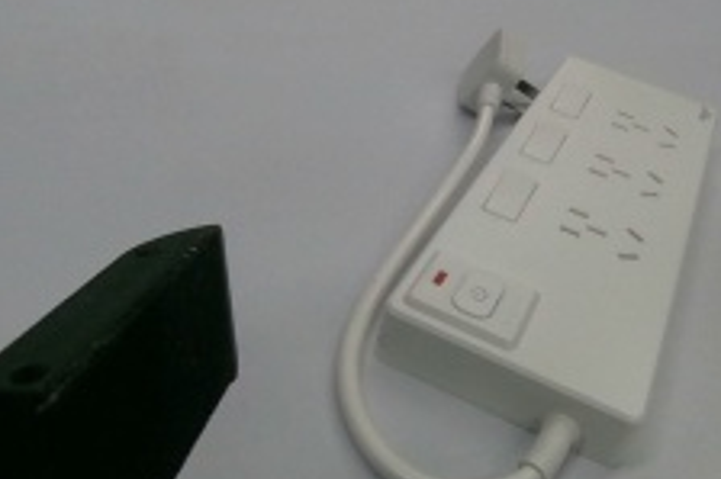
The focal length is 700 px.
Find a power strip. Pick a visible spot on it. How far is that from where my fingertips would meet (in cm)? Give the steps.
Where the fingertips would meet: pixel (523, 258), depth ≈ 11.4 cm
Power strip: pixel (532, 300), depth ≈ 23.1 cm
Forward = object depth - fingertip depth = 23.1 - 11.4 = 11.7 cm
Right of the fingertips ≈ 1.3 cm
Down from the fingertips ≈ 2.2 cm
Distance = √(forward² + right² + down²) = √(11.7² + 1.3² + 2.2²) = 12.0 cm
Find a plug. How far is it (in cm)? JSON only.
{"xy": [500, 62], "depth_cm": 33.7}
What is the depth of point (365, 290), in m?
0.246
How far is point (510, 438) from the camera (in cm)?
21.8
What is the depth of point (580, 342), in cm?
22.2
